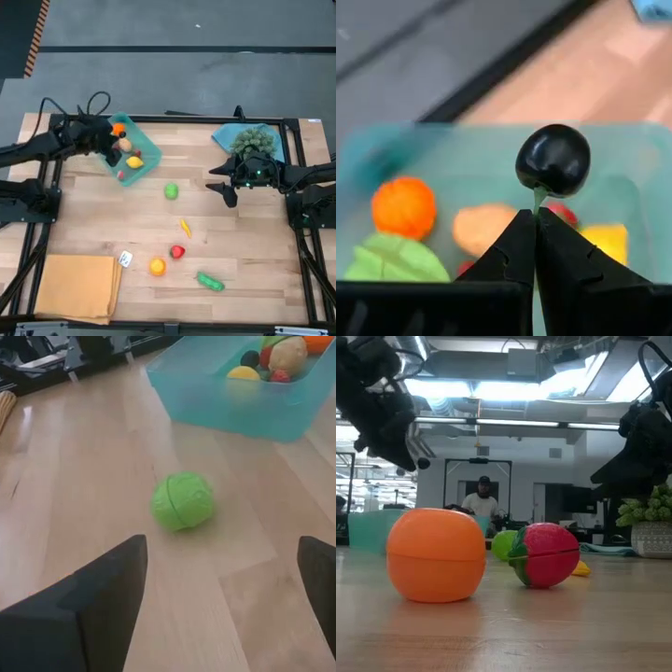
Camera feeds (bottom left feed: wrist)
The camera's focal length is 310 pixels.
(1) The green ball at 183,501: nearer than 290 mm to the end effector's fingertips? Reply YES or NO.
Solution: YES.
